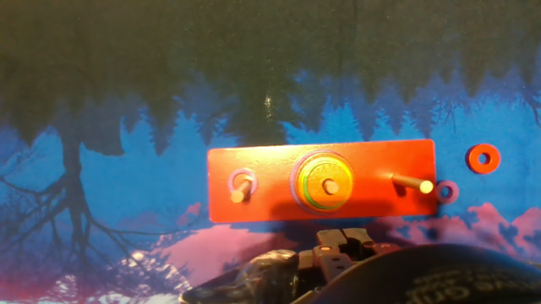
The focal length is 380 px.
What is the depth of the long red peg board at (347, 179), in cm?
30.2
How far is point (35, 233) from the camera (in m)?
0.31
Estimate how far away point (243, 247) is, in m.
0.31
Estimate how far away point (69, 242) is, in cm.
31.2
